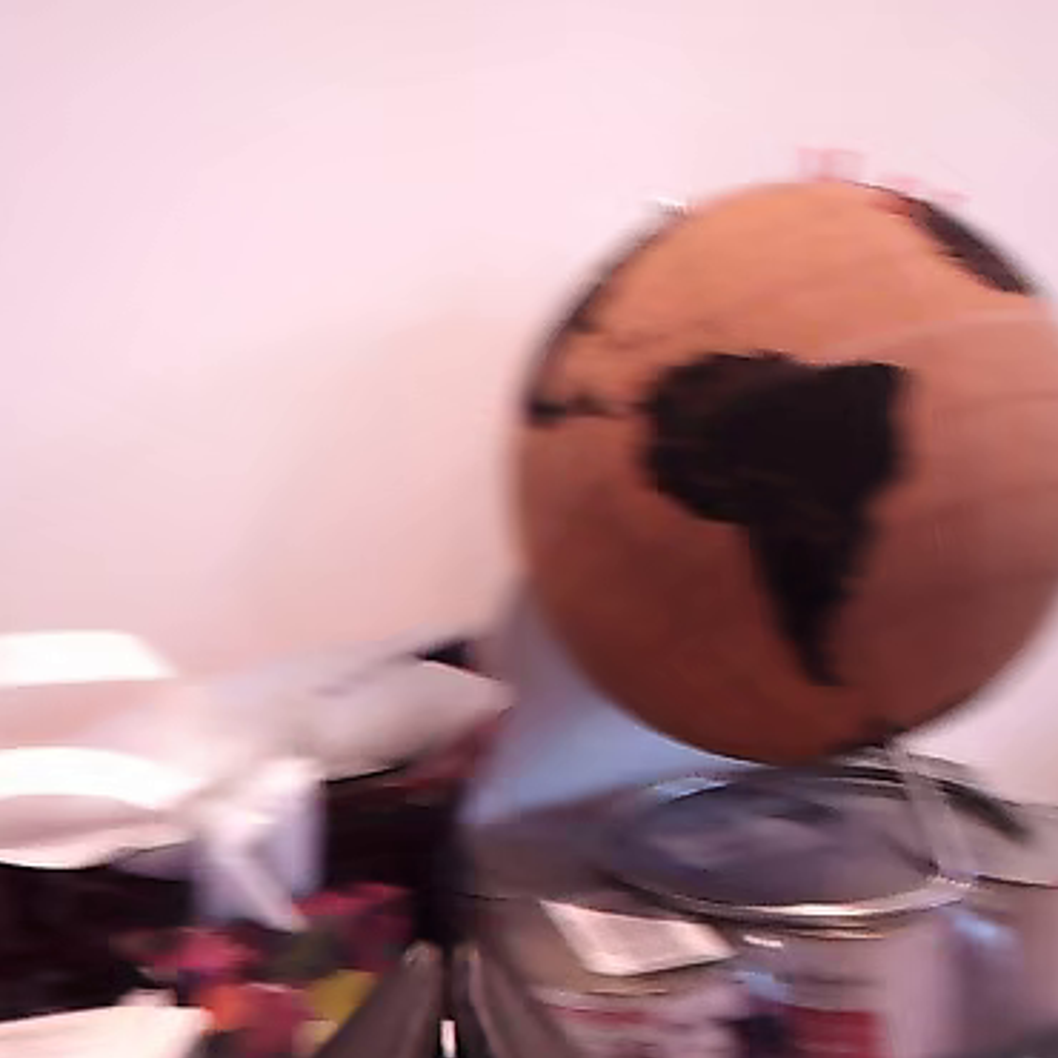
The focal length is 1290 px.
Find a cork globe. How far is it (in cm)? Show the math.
Location: (804, 473)
Opposite edges: (734, 197), (870, 740)
Size in the image = √((870 − 734)² + (740 − 197)²) = 560 px
Actual size ≈ 22.2 cm
Distance from the camera = focal length × actual size / size in the image = 1290 × 22.2 / 560 = 51.1 cm
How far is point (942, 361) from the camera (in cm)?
46.1
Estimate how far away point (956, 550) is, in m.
0.486
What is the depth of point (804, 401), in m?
0.462
